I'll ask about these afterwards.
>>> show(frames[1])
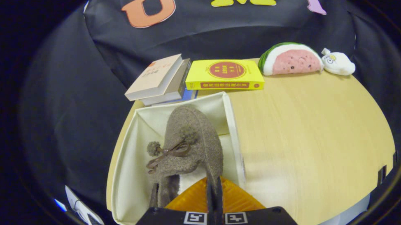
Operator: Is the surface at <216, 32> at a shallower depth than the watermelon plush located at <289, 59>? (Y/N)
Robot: N
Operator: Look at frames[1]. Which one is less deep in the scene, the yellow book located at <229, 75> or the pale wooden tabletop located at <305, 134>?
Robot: the pale wooden tabletop
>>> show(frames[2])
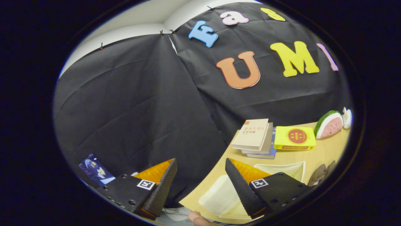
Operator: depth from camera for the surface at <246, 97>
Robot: 76.5 cm
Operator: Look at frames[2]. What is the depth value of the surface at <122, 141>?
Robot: 53.6 cm
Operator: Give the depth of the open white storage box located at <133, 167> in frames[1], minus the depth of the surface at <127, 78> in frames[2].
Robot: -38.2 cm
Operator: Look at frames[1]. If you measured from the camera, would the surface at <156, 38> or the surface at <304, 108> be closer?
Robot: the surface at <304, 108>
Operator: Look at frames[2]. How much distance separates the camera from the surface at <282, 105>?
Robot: 60.6 cm
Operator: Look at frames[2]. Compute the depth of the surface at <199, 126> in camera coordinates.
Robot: 92.4 cm
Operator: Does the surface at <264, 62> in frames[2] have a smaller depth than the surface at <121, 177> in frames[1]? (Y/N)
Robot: N
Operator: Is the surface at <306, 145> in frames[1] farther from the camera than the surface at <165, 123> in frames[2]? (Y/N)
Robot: N
